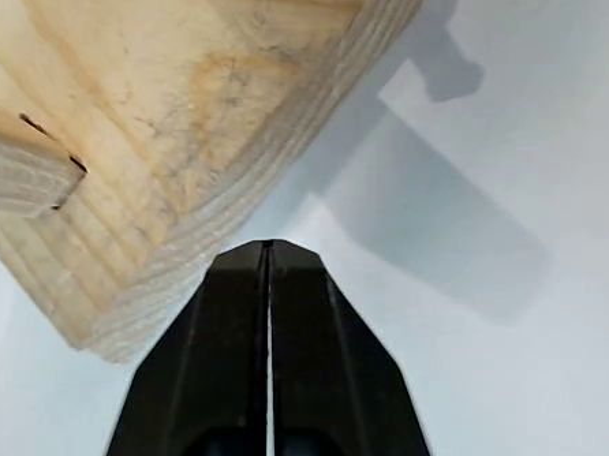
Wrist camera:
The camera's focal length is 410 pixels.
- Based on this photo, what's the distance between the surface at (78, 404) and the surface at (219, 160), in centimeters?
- 8.5 centimeters
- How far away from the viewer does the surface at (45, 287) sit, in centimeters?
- 11.4 centimeters
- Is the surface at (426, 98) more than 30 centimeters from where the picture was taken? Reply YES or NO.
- NO
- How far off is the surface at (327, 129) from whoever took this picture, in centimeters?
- 13.5 centimeters
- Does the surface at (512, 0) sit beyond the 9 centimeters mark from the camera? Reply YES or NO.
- YES
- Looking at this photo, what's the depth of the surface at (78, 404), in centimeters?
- 11.9 centimeters
